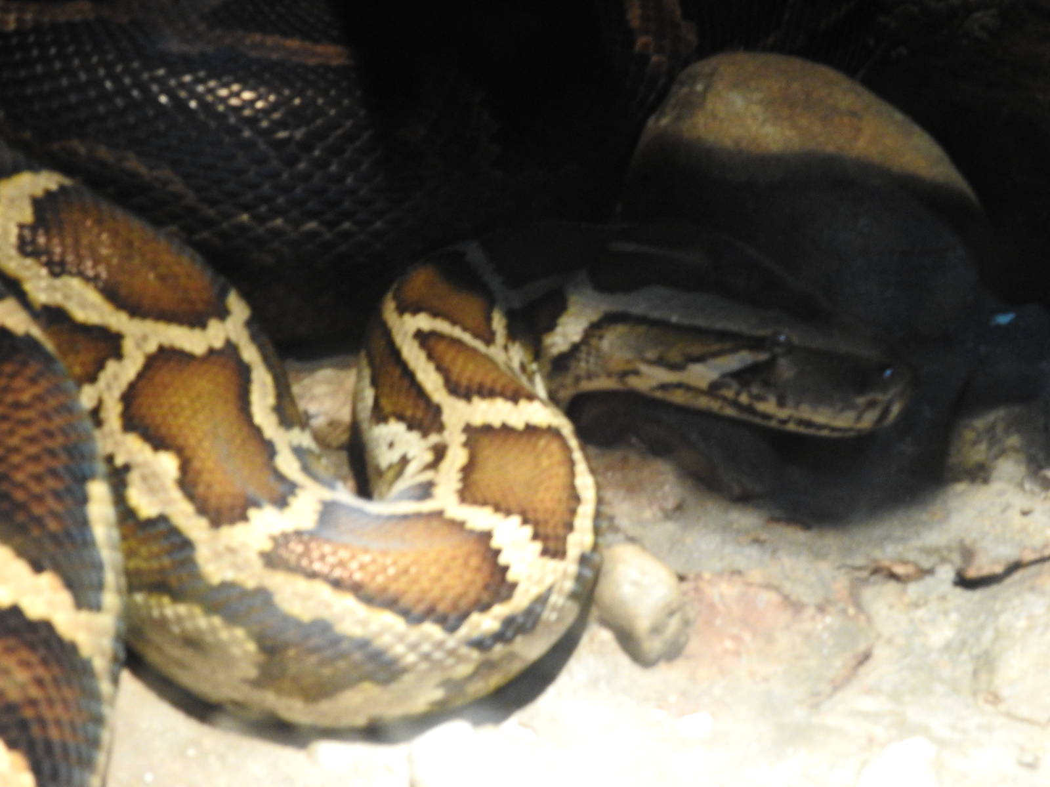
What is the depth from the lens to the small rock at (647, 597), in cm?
115.0
